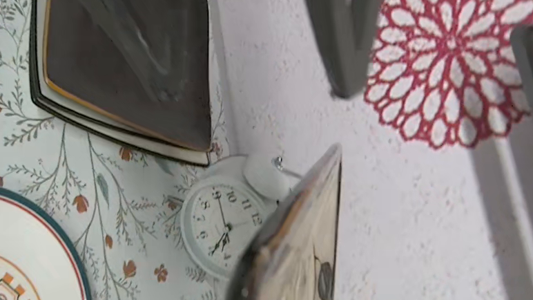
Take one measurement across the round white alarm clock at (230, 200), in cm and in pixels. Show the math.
Physical size: about 13.2 cm
Opposite edges: (190, 258), (264, 154)
Size in pixels = sqrt((264 - 190)^2 + (258 - 154)^2) = 128 px
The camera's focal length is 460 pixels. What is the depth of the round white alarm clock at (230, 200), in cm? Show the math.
Depth = focal length * physical size / size in pixels = 460 * 13.2 / 128 = 47.4 cm
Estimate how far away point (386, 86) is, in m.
0.534
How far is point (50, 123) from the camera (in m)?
0.405
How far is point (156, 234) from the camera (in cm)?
47.0
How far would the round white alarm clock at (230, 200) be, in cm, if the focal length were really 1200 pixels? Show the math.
Depth = focal length * physical size / size in pixels = 1200 * 13.2 / 128 = 123.8 cm
